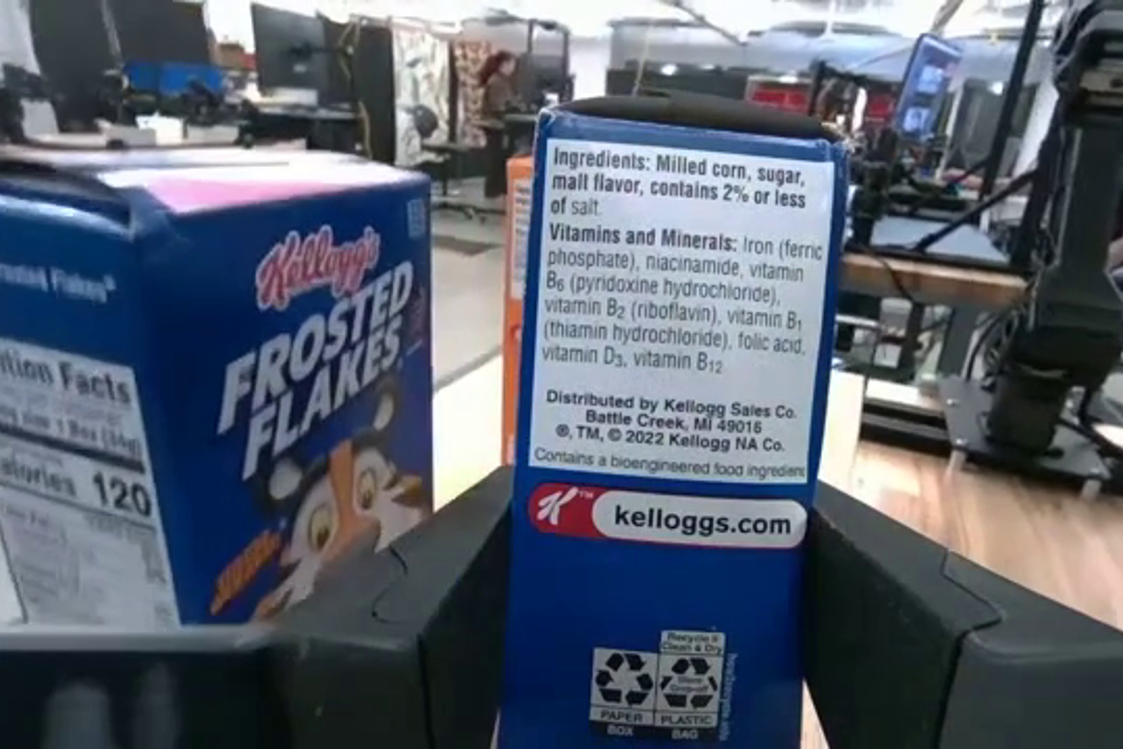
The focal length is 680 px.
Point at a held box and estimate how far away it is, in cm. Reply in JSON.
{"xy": [666, 417], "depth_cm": 8.6}
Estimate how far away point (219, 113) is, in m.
3.341
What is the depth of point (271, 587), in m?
0.114
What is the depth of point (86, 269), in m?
0.082
